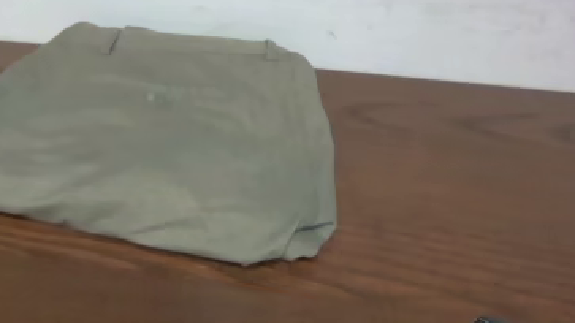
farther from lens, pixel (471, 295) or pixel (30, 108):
pixel (30, 108)
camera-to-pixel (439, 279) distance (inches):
13.7
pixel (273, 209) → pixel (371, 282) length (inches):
3.1
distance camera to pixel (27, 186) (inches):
13.1
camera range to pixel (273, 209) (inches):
13.4
